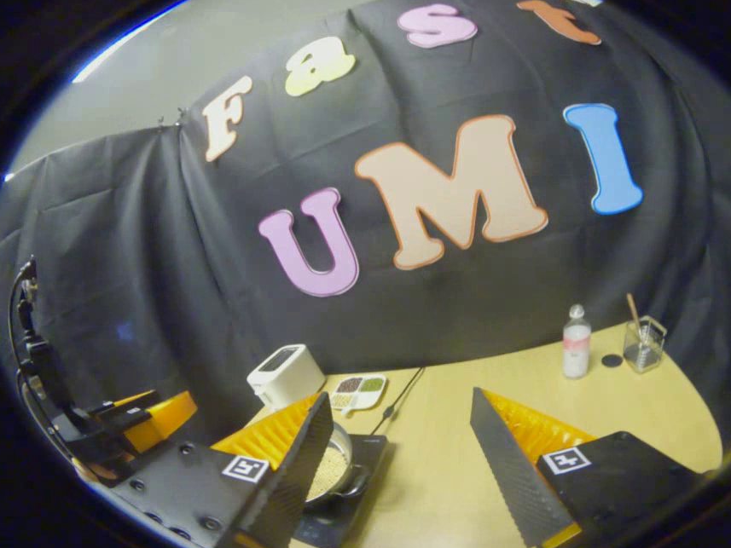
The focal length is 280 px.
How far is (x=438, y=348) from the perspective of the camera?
712 mm

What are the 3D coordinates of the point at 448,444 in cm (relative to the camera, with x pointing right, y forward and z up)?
(15.4, 42.4, -38.4)

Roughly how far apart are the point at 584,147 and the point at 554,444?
689 millimetres

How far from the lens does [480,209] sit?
55.9 centimetres

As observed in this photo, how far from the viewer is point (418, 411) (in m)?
0.565

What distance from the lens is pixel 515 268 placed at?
1.880 ft

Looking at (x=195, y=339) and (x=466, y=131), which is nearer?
(x=466, y=131)

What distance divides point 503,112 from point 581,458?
2.253ft

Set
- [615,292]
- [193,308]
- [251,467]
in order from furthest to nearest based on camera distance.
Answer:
[193,308] > [615,292] > [251,467]

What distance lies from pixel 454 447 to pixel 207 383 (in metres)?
0.856

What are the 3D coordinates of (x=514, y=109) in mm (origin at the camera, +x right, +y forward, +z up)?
(326, 450, 440)

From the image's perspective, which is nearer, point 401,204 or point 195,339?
point 401,204

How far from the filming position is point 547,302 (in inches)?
22.44

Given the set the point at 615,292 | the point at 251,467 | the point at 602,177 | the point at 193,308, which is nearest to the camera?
the point at 251,467

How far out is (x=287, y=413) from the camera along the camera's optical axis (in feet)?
0.369

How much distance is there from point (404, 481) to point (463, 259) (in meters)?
0.562

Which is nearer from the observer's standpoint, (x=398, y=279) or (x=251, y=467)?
(x=251, y=467)

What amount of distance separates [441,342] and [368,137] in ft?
2.078

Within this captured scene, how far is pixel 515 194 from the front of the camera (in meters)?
0.519

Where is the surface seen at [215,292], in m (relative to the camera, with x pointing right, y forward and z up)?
(-0.496, 0.800, -0.064)

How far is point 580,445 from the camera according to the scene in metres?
0.054

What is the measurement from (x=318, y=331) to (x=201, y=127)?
895 millimetres

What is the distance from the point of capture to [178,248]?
2.306ft
